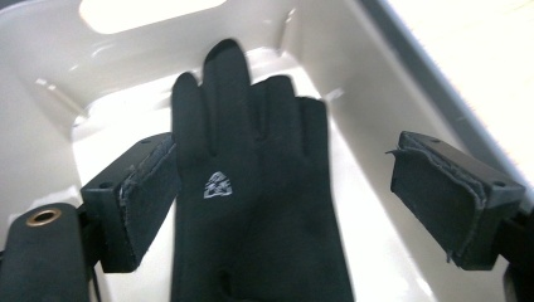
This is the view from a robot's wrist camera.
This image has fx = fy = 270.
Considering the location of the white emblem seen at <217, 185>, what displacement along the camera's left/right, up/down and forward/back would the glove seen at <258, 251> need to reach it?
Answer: left: 2.7 cm, then up: 3.8 cm, then forward: 1.1 cm
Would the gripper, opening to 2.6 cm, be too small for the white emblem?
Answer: no
